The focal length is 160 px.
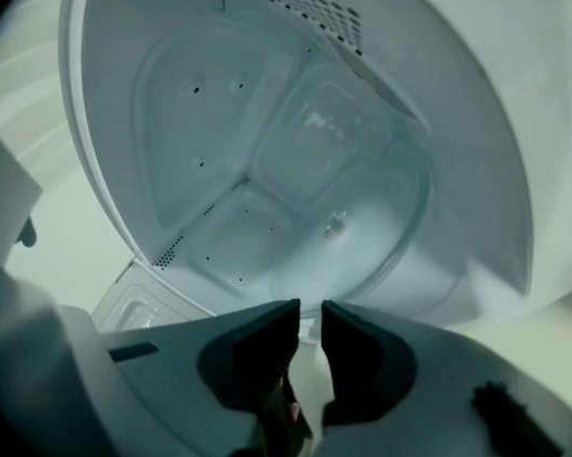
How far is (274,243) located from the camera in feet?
1.11

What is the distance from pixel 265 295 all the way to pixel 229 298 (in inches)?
2.35

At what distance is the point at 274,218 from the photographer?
1.176 feet

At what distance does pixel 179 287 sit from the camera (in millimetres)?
206

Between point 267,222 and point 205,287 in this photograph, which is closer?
point 205,287

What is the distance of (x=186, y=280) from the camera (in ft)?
0.70

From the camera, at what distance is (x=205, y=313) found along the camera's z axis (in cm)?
21.1

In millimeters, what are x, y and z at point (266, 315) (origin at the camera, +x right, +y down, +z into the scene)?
(-11, 45, 81)

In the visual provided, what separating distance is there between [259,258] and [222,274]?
0.250 ft

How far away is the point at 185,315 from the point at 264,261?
0.16m

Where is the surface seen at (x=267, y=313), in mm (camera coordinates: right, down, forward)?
(-10, 45, 82)

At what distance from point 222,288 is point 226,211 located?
13.7 centimetres

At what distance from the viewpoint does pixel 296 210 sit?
38.2cm

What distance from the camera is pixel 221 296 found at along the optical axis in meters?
0.24

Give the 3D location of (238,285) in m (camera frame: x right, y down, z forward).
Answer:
(-0.080, 0.094, 0.265)

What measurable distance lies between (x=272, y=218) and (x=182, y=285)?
213 millimetres

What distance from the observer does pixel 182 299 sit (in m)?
0.20

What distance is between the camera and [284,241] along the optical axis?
1.140ft

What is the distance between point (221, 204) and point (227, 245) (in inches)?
3.06
